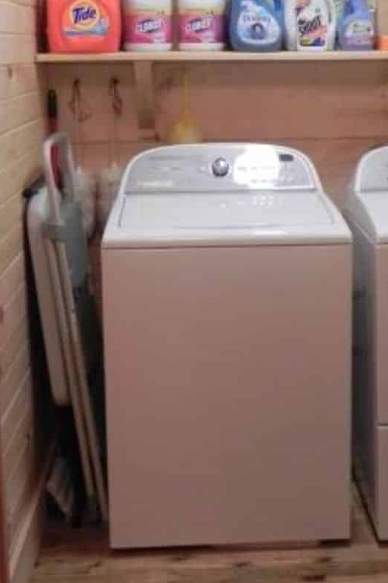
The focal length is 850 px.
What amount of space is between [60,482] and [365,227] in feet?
3.78

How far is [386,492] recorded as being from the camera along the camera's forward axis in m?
2.39

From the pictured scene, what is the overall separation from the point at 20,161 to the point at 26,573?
107 cm

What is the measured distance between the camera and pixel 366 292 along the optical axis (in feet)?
7.87

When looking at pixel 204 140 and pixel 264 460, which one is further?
pixel 204 140

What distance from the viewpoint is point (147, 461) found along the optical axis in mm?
2360

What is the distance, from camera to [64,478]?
263 centimetres

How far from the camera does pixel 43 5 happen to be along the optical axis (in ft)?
8.61

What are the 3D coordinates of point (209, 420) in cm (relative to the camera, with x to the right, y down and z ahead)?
(4, 33, 232)

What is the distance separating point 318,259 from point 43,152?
2.69ft

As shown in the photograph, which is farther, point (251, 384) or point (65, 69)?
point (65, 69)

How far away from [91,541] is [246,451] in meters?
0.54

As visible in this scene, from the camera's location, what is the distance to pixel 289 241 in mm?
2175

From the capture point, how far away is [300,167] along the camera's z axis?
8.58 feet

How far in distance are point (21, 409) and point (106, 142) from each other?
0.92 metres

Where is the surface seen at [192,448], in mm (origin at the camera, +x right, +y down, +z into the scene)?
(-1, 407, 2344)

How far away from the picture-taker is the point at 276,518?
2.42m

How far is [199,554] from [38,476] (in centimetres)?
51

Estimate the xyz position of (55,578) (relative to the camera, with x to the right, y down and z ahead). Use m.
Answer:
(-0.36, 0.74, 2.37)

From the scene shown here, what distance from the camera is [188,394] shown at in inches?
90.4

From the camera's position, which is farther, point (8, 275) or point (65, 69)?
point (65, 69)
